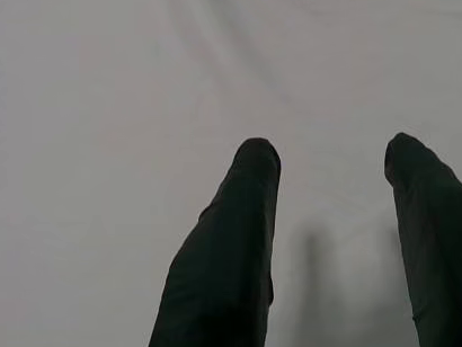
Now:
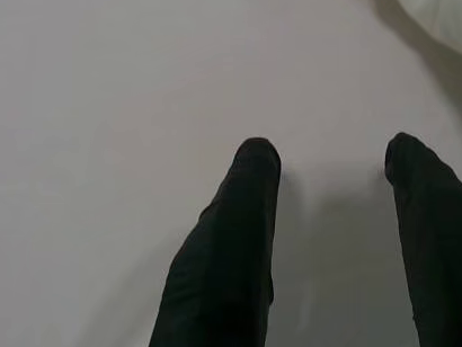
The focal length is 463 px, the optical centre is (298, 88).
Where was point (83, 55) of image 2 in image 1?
[102, 149]
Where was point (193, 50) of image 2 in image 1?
[181, 148]
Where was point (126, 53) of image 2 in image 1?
[133, 149]
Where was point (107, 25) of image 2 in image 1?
[122, 126]
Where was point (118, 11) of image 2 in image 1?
[131, 116]
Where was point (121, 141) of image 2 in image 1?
[121, 216]
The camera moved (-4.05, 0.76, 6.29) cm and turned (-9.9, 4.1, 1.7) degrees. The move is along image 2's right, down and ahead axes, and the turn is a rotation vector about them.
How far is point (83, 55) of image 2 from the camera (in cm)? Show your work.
In image 1: (102, 149)
Lens distortion: small
Corrected for the turn = (102, 149) rotated by (9.9, -4.1, -1.7) degrees = (64, 76)
Shift in y = 76 - 55 = 21 px
Pixels from centre = 76 - 88 = -12 px
Depth = (focal length * move down - pixels from centre * move ahead) / shift = (463 * 0.76 - (-12) * 6.29) / 21 = (351.88 - (-75.48)) / 21 = 427.36 / 21 = 20.4 cm
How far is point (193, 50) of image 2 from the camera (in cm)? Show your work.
In image 1: (181, 148)
Lens distortion: small
Corrected for the turn = (181, 148) rotated by (9.9, -4.1, -1.7) degrees = (147, 72)
Shift in x = 147 - 193 = -46 px
Pixels from centre = 147 - 298 = -151 px
Depth = (focal length * move right - pixels from centre * move ahead) / shift = (463 * (-4.05) - (-151) * 6.29) / (-46) = (-1875.15 - (-949.79)) / (-46) = -925.36 / (-46) = 20.1 cm
